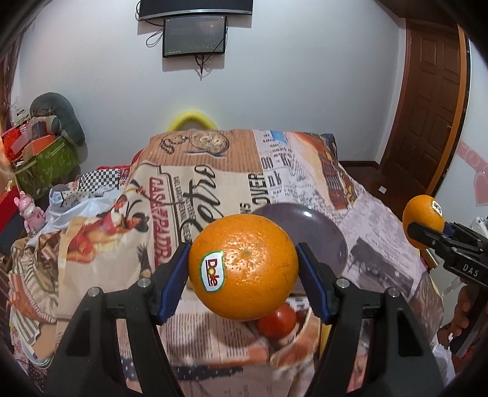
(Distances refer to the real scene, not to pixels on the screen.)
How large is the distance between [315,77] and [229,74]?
2.226 feet

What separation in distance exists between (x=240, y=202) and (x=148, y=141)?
3.763 feet

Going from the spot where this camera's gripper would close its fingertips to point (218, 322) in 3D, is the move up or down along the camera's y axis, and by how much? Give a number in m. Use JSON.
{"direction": "down", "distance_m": 0.129}

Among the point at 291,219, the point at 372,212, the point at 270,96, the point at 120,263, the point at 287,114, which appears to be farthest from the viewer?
the point at 287,114

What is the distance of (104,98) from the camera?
2.969 feet

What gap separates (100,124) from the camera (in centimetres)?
99.8

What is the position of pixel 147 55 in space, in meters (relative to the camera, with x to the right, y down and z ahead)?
(-0.634, -0.923, 0.836)

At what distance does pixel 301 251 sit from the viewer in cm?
10.1

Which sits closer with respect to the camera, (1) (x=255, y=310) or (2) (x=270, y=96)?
(1) (x=255, y=310)

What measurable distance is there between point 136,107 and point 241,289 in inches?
54.38

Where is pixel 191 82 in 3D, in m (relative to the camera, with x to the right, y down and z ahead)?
(-0.354, -0.762, 1.051)

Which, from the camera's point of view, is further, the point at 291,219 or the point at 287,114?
the point at 287,114

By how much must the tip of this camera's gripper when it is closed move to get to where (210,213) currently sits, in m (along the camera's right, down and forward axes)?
(-0.066, -0.002, 0.239)

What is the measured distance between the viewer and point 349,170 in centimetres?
180.2

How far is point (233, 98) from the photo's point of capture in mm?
1193

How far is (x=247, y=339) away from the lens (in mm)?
184

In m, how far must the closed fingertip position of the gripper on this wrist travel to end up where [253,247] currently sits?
0.039

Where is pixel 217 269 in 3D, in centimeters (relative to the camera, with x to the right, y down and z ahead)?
(-1.3, 3.5, 8.6)

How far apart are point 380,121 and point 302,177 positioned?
194.2cm

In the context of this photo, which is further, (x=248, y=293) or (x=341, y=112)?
(x=341, y=112)

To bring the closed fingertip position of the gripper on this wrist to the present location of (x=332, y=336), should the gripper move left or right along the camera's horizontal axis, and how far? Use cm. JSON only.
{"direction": "right", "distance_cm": 2.9}

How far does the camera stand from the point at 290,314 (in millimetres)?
188

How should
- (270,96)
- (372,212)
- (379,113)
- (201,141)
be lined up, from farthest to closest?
1. (379,113)
2. (270,96)
3. (201,141)
4. (372,212)

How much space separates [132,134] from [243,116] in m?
0.845

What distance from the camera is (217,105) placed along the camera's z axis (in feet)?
3.949

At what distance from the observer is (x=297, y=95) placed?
1.265 meters

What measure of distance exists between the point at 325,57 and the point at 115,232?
5.480ft
